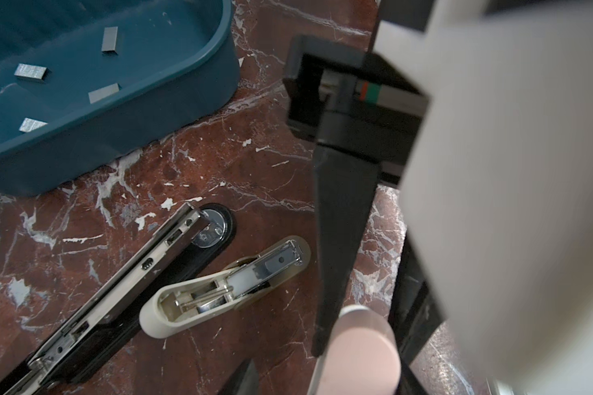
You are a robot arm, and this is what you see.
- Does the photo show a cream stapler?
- Yes.
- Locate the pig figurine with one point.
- Not visible.
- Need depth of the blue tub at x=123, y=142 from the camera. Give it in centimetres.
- 22 centimeters.
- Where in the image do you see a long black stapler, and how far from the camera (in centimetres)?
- x=102, y=310, 18 centimeters
